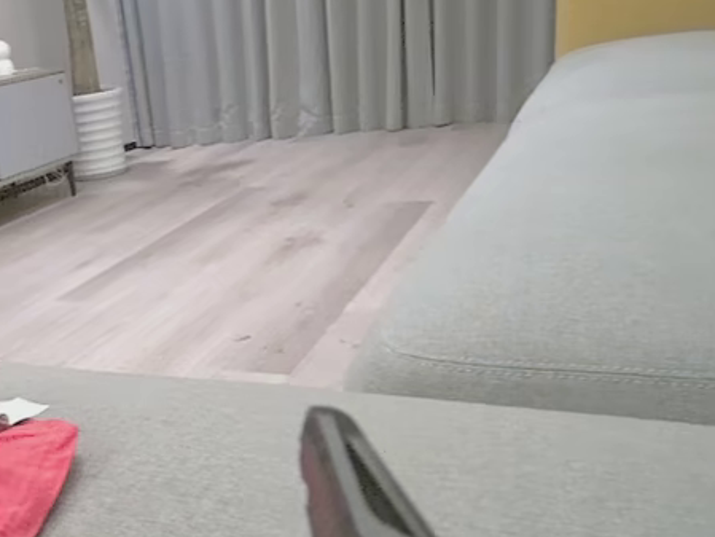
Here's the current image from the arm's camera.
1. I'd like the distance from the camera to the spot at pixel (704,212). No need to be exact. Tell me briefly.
Looking through the camera, the spot at pixel (704,212) is about 78 cm away.
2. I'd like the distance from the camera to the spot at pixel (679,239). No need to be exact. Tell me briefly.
Looking through the camera, the spot at pixel (679,239) is about 71 cm away.
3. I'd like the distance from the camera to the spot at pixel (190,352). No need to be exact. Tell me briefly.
Looking through the camera, the spot at pixel (190,352) is about 148 cm away.
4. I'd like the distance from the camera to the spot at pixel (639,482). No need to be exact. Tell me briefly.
Looking through the camera, the spot at pixel (639,482) is about 36 cm away.
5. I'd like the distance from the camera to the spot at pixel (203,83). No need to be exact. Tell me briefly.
Looking through the camera, the spot at pixel (203,83) is about 393 cm away.
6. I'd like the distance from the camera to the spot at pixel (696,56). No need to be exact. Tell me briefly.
Looking through the camera, the spot at pixel (696,56) is about 197 cm away.
